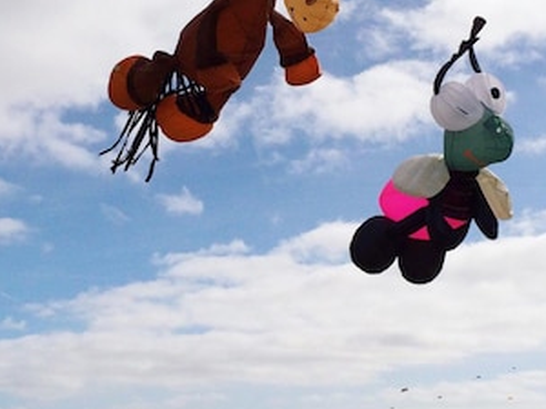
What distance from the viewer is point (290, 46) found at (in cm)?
660

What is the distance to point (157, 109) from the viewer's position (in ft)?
21.5

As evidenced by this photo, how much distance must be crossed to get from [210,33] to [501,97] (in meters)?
2.18

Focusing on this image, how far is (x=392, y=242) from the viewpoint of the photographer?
7.06 m

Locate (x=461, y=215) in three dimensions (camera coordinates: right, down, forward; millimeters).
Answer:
(1531, 82, 6926)

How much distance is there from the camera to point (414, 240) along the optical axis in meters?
7.11

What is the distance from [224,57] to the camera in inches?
244

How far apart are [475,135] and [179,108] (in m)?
2.24

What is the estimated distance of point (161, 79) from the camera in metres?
6.49

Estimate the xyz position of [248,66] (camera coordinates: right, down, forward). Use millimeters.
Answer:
(-188, -1060, 6417)

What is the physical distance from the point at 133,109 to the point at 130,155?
1.31 feet

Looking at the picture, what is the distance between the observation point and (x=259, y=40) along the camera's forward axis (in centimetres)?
630

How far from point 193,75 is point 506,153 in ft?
7.91

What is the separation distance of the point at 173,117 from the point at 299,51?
1112 mm

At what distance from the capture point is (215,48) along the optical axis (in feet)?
20.3

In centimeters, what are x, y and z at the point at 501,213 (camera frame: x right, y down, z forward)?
(183, 7, 685)

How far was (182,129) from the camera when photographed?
6513 millimetres

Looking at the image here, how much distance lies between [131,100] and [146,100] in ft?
0.41
